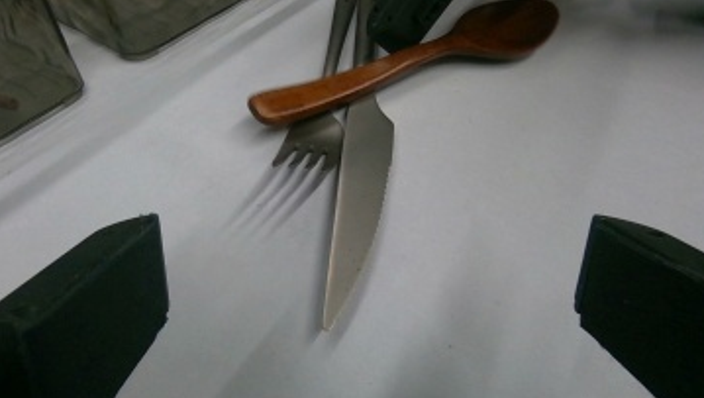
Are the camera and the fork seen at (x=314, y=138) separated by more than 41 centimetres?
No

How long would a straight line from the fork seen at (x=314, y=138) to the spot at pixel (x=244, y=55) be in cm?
~6.9 centimetres

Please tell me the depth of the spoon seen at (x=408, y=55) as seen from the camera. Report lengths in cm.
~20.5 centimetres

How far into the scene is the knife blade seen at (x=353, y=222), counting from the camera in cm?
~14.9 centimetres

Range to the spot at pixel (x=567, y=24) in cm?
~26.5 centimetres

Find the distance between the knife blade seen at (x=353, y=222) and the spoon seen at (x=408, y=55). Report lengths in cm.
~9.8 centimetres

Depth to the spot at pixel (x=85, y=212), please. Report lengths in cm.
~14.6 centimetres

